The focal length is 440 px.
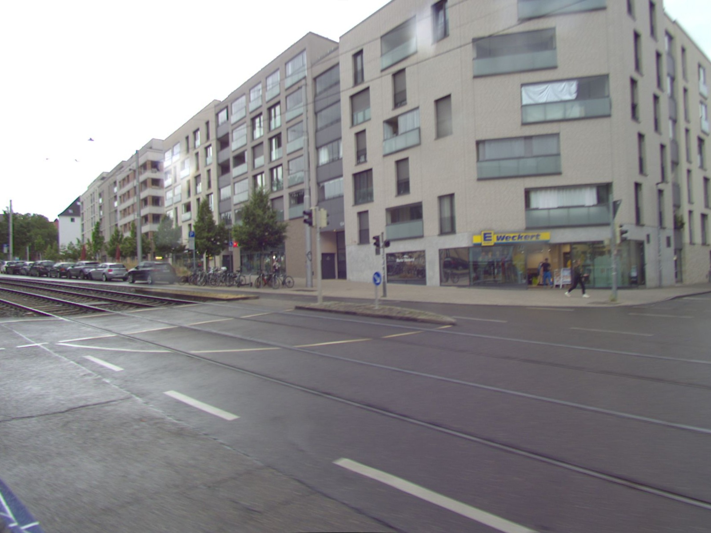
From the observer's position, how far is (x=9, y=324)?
1194cm

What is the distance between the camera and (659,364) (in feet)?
21.9

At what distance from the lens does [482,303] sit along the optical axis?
19135mm

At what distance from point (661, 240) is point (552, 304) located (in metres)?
12.6

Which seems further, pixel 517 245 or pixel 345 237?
pixel 345 237

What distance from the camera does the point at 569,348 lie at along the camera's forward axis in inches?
307

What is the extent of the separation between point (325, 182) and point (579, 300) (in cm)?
2177

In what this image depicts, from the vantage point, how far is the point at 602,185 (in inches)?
953

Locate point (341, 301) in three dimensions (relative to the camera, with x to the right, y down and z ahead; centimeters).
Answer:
(-69, 158, 2054)

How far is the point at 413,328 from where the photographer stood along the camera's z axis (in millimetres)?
10674

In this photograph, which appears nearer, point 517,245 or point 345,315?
point 345,315

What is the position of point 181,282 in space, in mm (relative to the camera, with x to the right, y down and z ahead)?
(-11820, 1074, 29947)

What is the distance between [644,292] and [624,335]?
1824 cm

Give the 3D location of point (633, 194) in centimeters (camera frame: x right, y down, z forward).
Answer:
(1507, -379, 2436)

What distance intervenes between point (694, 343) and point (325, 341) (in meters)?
7.23

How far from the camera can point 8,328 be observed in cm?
1127

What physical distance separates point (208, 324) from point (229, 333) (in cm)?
195

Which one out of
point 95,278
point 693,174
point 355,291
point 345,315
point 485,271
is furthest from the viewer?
point 485,271

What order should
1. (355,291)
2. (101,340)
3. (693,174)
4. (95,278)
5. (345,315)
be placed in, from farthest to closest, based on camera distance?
(95,278), (693,174), (355,291), (345,315), (101,340)

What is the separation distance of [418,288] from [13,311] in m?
20.6

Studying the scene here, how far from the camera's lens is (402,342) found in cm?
893

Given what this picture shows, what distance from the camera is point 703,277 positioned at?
33.0m
